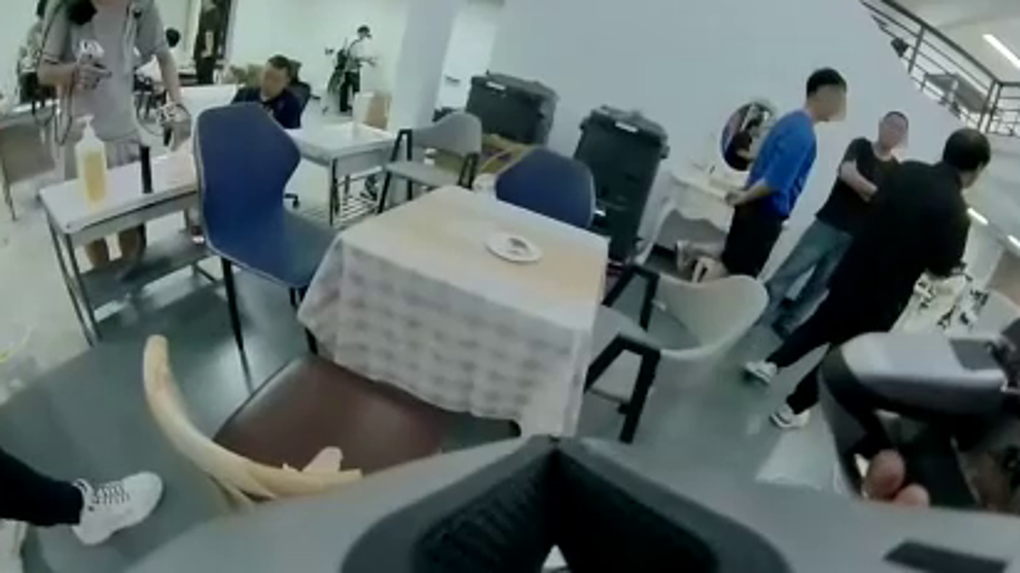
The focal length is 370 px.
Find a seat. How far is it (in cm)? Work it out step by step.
Pixel: (547, 182)
Opposite edges: (508, 169), (594, 199)
Apparent span = √((594 − 508)² + (199 − 169)²) = 91 px
Physical span ≈ 39.6 cm
Depth = focal length × physical span ÷ apparent span = 370 × 39.6 ÷ 91 = 161.0 cm
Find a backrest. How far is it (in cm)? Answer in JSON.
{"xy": [249, 157], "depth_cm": 99.4}
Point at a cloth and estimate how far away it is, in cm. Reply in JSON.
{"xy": [415, 306], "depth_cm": 81.0}
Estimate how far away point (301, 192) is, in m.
2.867
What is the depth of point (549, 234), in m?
1.195
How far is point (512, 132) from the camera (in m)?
2.432
